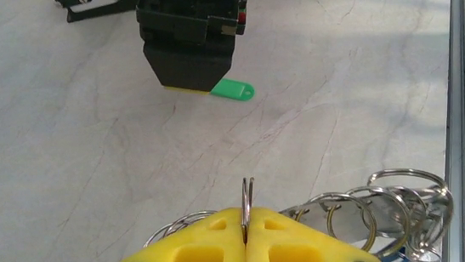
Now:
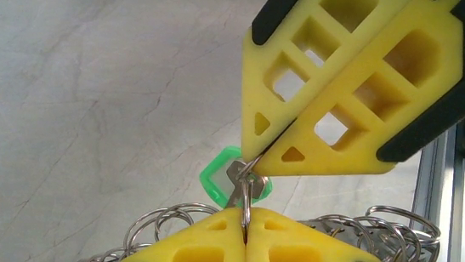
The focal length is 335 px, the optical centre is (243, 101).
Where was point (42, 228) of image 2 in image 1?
[84, 242]
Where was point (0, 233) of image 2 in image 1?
[47, 252]
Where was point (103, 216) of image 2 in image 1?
[137, 223]
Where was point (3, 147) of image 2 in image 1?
[40, 175]
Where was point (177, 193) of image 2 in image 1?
[204, 191]
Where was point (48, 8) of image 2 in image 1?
[62, 43]
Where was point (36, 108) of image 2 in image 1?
[63, 135]
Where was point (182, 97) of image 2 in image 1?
[196, 101]
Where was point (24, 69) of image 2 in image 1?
[48, 102]
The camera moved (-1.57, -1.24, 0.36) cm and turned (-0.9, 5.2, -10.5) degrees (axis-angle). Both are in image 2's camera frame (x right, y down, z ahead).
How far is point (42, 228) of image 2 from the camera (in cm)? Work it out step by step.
Match in image 1: (84, 242)
Lens distortion: small
With the camera's turn undone = (84, 242) rotated by (0.9, -5.2, 10.5) degrees = (22, 208)
Parallax in x = 22 - 42 = -20 px
Pixels from centre = 22 - 243 = -221 px
Depth = (focal length * move right - pixels from centre * move ahead) / parallax = (335 * (-1.57) - (-221) * 0.36) / (-20) = (-525.95 - (-79.56)) / (-20) = -446.39 / (-20) = 22.3 cm
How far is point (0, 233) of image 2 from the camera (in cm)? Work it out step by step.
Match in image 1: (47, 252)
Lens distortion: small
With the camera's turn undone = (47, 252) rotated by (0.9, -5.2, 10.5) degrees = (-21, 212)
Parallax in x = -21 - 0 = -21 px
Pixels from centre = -21 - 243 = -264 px
Depth = (focal length * move right - pixels from centre * move ahead) / parallax = (335 * (-1.57) - (-264) * 0.36) / (-21) = (-525.95 - (-95.04)) / (-21) = -430.91 / (-21) = 20.5 cm
